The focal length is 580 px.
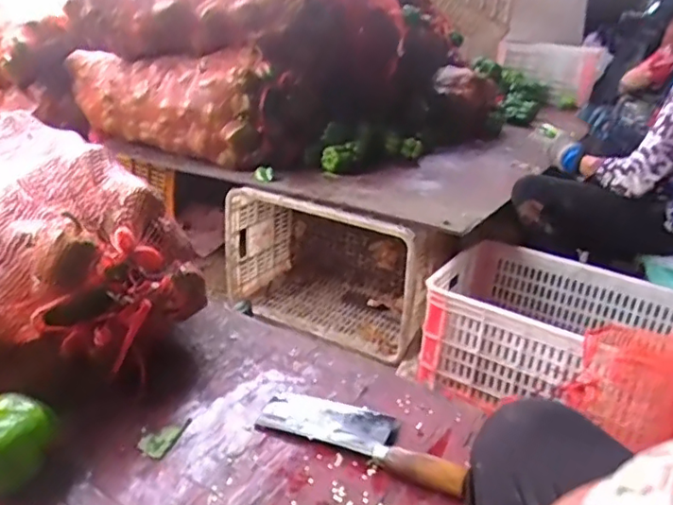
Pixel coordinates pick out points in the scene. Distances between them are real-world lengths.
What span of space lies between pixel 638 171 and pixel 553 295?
0.38 metres

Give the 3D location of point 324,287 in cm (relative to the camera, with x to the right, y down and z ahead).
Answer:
(-3.4, 9.8, 164.9)

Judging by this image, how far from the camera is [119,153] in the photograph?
1.77m

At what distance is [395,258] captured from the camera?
159.2 centimetres

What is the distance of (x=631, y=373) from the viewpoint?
97.8 centimetres

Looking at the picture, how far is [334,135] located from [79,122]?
2.873ft

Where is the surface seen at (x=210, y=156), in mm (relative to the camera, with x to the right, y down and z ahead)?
(-337, -256, 1549)

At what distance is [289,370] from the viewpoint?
772 millimetres

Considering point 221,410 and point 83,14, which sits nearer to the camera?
point 221,410

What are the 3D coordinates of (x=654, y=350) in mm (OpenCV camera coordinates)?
(537, 165, 978)

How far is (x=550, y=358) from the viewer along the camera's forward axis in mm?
1079

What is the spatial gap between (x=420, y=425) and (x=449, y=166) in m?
1.24

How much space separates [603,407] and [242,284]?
943 mm

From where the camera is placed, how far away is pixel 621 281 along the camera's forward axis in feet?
4.22

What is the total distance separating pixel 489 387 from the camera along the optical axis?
1164mm

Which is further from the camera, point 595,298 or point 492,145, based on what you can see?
point 492,145

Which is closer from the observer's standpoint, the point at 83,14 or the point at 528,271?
the point at 528,271

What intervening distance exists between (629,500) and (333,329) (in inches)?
47.84

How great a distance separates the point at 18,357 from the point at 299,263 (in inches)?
43.99

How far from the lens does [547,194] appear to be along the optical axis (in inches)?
57.52

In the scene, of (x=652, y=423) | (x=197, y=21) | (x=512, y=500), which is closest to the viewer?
(x=512, y=500)

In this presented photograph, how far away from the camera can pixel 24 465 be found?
1.789 feet

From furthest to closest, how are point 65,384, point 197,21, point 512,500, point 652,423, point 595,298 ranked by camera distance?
1. point 197,21
2. point 595,298
3. point 652,423
4. point 65,384
5. point 512,500
